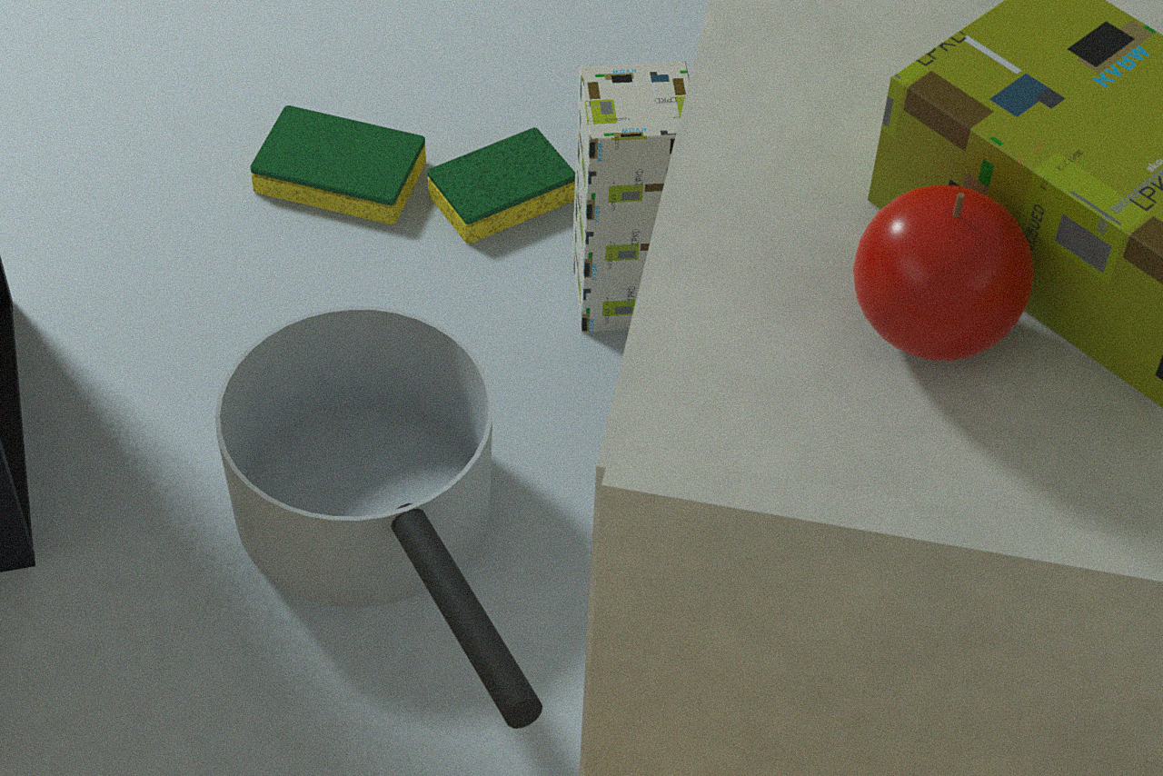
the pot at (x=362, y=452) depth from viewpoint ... 1.4 metres.
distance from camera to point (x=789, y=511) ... 0.7 metres.
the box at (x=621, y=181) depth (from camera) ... 1.3 metres.
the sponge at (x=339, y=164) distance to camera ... 1.5 metres.
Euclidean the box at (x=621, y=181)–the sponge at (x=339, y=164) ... 0.3 metres.
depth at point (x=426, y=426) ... 1.4 metres.
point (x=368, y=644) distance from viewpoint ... 1.3 metres.
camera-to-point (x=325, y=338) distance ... 1.3 metres.
